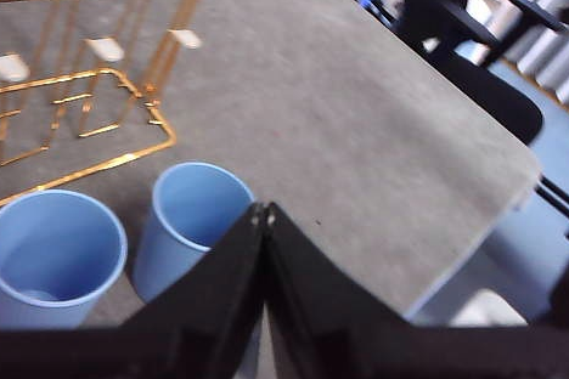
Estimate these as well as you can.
[request] When the blue cup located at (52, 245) is dragged toward the photo's centre, which side of it trails, left or right?
A. left
B. right
[reply] A
[request] Suppose the picture is rotated 270 degrees clockwise. Is the blue cup then in the bottom or top half?
A. top
B. bottom
[reply] B
